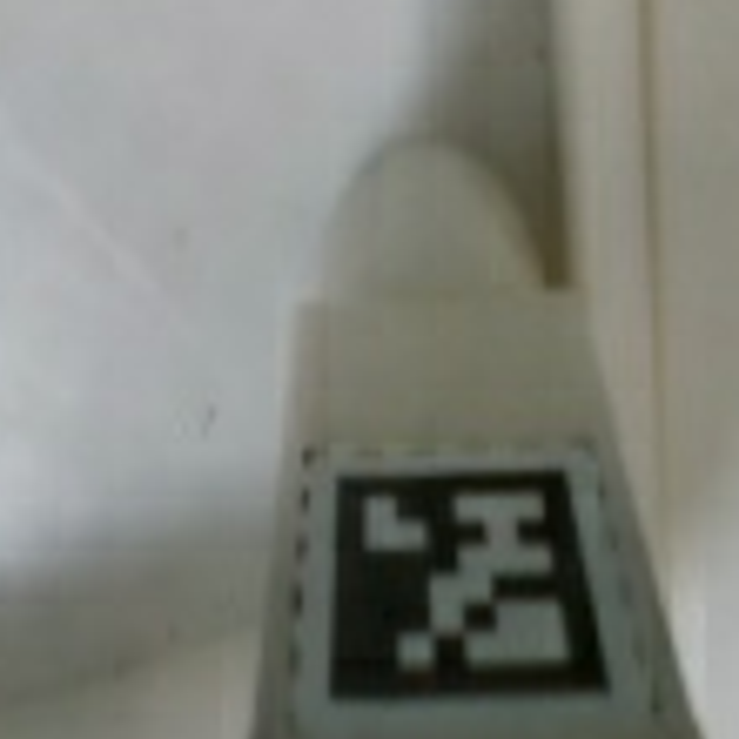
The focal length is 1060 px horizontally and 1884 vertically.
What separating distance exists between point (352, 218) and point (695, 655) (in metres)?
0.053

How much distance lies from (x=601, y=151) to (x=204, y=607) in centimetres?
7.3

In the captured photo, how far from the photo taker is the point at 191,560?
0.154 m

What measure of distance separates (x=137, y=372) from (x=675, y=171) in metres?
0.074

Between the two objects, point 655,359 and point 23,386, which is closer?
point 655,359

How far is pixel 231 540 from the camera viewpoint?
15.3 cm

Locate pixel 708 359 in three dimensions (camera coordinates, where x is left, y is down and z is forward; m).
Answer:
(-0.037, -0.001, 0.116)

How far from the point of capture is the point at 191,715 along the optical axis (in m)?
0.156

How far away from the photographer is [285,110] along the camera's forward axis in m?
0.139

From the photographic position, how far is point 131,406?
148 millimetres

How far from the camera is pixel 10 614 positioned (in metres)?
0.156

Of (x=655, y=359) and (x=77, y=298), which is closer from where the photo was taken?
(x=655, y=359)

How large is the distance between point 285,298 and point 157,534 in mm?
28

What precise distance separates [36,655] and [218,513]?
31 millimetres

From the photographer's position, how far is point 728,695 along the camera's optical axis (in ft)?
0.413

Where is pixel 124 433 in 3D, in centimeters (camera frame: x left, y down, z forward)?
(3.4, 0.5, 14.9)

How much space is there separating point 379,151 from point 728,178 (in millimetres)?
46

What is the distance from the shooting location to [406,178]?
0.137 meters

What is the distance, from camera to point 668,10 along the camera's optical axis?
0.357ft

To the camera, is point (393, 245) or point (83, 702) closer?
point (393, 245)

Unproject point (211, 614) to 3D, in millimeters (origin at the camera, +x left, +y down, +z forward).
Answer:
(23, 20, 156)
